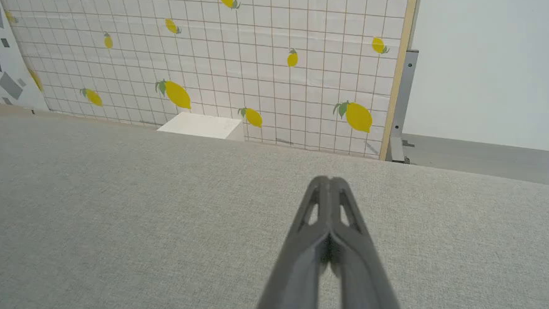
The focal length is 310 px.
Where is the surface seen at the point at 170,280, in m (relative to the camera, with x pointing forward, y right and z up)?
(0.258, -0.082, -0.101)

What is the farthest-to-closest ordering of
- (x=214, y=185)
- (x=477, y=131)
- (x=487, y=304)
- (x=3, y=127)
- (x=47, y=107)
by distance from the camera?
1. (x=47, y=107)
2. (x=477, y=131)
3. (x=3, y=127)
4. (x=214, y=185)
5. (x=487, y=304)

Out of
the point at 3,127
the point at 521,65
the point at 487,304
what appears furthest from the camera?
the point at 521,65

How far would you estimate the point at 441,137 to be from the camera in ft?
3.334

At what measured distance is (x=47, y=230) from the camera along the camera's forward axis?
31.2 cm

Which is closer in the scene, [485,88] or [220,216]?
[220,216]

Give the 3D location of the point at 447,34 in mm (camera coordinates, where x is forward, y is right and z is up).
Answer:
(851, 512, 359)

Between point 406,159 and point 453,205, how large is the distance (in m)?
0.719

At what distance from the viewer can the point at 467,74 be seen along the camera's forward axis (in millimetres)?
887

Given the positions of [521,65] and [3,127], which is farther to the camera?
[521,65]

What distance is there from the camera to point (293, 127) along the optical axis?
963 mm

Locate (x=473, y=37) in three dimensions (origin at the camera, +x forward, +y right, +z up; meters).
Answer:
(0.831, 0.584, 0.345)

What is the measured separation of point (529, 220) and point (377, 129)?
597mm

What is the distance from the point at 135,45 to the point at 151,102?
0.601ft

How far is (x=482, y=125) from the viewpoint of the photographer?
950 mm

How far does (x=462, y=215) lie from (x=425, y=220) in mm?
46

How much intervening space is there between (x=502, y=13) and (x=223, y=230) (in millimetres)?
958

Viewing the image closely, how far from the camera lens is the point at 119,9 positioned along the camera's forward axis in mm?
932

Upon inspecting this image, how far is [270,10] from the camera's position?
806 millimetres

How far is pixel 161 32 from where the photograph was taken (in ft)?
3.055

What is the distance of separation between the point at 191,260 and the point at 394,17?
0.717 m

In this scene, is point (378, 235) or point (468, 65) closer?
point (378, 235)

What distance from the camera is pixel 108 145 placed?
0.459 metres
